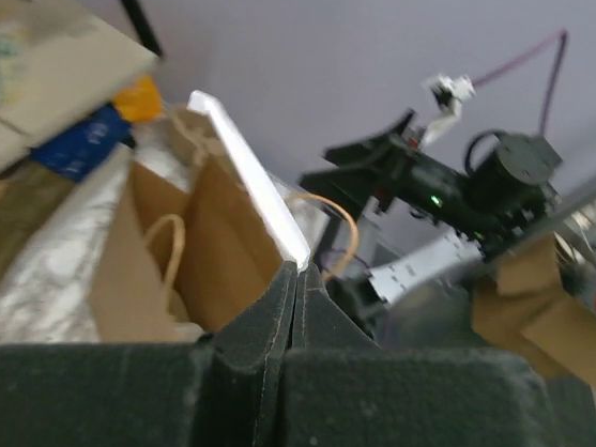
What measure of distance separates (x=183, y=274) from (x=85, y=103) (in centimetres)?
24.0

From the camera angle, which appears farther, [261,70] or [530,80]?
[261,70]

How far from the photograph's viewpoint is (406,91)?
0.732 m

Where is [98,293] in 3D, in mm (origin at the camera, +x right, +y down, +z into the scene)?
(-243, 86, 523)

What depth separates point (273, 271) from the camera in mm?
420

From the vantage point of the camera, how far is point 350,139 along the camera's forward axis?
2.744ft

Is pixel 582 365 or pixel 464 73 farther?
pixel 582 365

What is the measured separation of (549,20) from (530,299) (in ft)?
1.640

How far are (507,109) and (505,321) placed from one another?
426 millimetres

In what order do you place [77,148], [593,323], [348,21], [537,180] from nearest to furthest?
[537,180], [77,148], [348,21], [593,323]

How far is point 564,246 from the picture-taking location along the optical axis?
845 mm

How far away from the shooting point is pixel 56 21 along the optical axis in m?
0.549

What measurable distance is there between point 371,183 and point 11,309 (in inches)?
19.23

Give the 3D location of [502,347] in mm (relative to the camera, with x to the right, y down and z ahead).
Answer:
(429, 259, 858)

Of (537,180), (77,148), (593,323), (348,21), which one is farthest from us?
(593,323)

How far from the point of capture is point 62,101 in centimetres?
48.2

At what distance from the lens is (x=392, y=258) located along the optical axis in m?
0.943

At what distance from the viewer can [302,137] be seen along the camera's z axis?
2.866 feet

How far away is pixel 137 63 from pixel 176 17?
0.924 ft

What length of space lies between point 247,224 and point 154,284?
0.122m

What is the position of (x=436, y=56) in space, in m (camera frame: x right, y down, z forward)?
(0.227, -0.276, 0.674)

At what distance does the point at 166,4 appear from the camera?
78.4cm

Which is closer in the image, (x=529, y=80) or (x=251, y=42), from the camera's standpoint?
(x=529, y=80)
